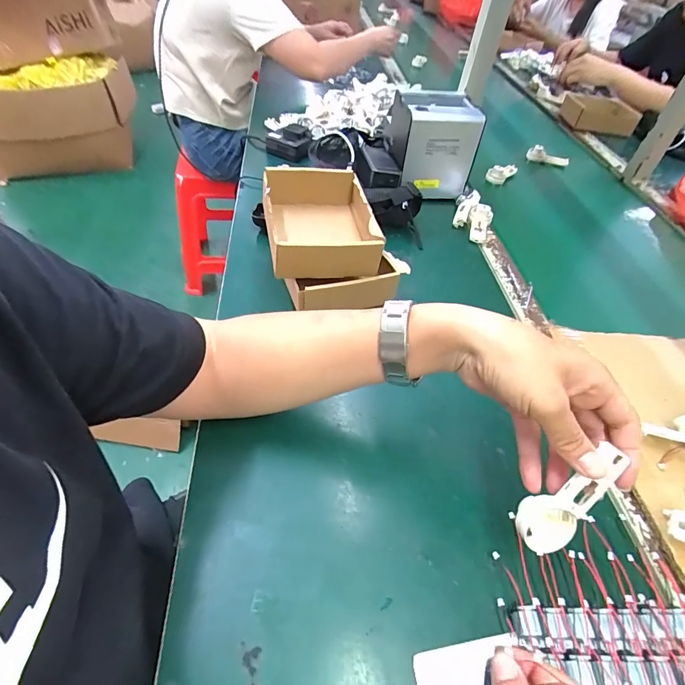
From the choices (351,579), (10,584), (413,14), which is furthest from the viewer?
(413,14)

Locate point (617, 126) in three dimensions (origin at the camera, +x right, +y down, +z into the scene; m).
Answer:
(0.736, -0.578, 1.073)

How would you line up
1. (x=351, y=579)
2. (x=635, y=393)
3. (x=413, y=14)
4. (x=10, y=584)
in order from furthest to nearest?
(x=413, y=14) > (x=635, y=393) > (x=351, y=579) > (x=10, y=584)

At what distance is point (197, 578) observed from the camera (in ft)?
1.048

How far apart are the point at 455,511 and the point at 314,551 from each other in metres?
0.133

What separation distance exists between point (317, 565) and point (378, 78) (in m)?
1.088

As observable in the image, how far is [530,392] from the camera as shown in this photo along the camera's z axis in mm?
263

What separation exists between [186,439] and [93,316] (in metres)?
1.003

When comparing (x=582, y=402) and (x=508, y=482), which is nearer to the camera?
(x=582, y=402)

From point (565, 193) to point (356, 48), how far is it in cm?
73.9

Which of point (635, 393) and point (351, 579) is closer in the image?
point (351, 579)

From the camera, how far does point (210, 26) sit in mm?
933

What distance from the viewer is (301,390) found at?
350 mm

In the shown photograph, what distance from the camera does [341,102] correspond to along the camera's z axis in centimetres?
98.5

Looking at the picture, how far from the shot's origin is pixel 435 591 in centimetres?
32.6

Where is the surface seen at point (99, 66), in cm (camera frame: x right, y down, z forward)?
(-108.2, -122.5, 178.1)

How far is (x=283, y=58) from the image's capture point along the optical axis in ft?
3.482

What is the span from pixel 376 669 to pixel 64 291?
1.103ft

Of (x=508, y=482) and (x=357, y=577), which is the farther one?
(x=508, y=482)

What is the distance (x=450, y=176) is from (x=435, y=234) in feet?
0.398

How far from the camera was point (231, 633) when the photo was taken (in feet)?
0.977

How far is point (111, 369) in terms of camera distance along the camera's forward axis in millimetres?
268

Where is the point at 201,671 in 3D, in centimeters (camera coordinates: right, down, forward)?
(-9.9, 23.2, 28.2)
